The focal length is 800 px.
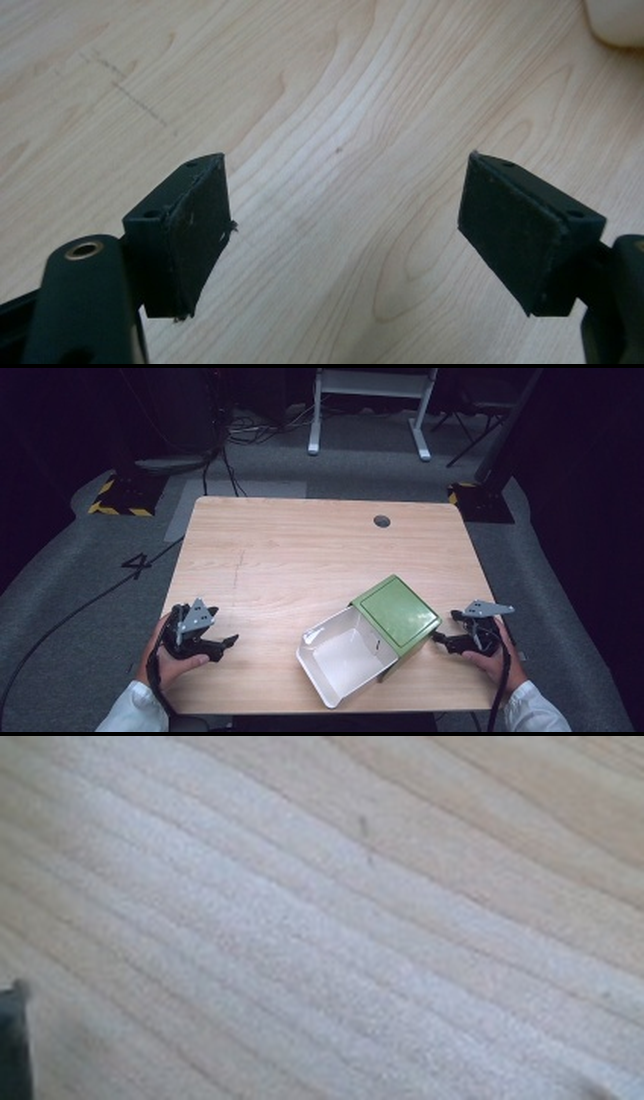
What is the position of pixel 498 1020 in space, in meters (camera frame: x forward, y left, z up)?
(0.146, -0.032, -0.019)

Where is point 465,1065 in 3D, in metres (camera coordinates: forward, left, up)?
(0.142, -0.025, -0.026)

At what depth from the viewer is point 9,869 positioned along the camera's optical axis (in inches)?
6.32

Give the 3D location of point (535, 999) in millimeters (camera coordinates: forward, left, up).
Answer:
(148, -39, -15)

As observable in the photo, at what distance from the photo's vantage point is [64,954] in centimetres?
15.2

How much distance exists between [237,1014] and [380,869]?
0.133ft

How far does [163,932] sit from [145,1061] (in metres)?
0.026

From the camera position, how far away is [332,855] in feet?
0.530

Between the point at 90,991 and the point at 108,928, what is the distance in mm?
13

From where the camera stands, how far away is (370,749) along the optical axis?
174mm

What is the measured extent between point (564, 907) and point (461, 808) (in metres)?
0.029

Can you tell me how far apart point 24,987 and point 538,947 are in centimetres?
9.8

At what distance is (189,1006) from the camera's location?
0.482 ft

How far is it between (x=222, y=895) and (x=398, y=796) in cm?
4.2

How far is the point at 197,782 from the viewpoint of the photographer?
0.557 feet

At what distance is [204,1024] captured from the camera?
0.145 m

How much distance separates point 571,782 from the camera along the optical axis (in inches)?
6.70

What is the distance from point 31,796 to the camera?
0.553 ft
